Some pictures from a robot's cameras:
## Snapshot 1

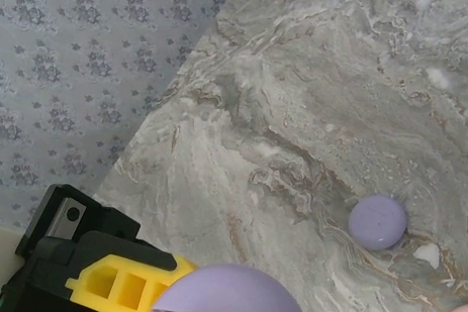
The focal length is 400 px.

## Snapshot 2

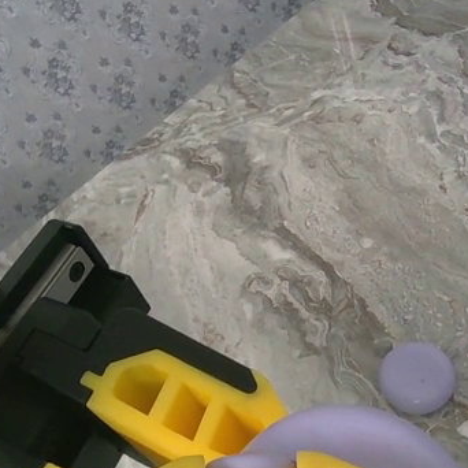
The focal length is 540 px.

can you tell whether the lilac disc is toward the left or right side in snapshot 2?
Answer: right
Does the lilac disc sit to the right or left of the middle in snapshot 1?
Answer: right
